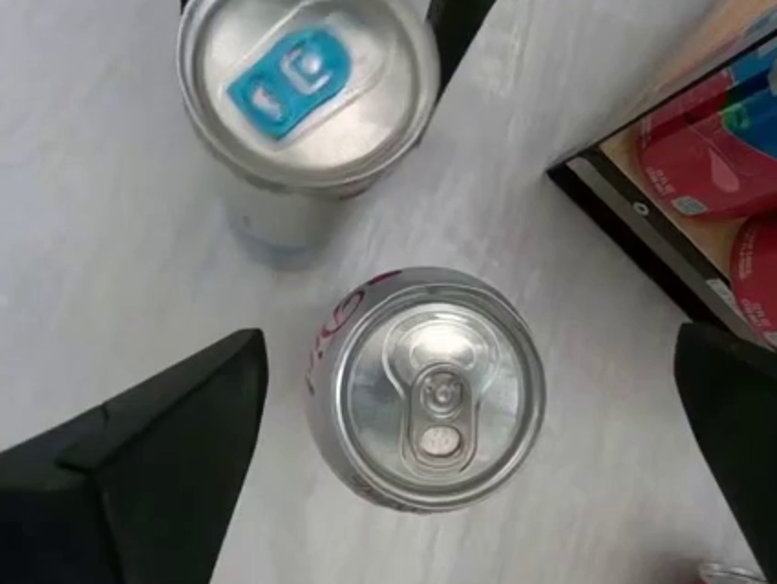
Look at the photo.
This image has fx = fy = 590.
* **TCP approach offset of the upright silver can at <426, 385> (millimetres):** 29
* **Hand cam up/down from the tool axis for the upright silver can at <426, 385>:** down
* **the upright silver can at <426, 385> left/right from fingers (millimetres):** left by 7
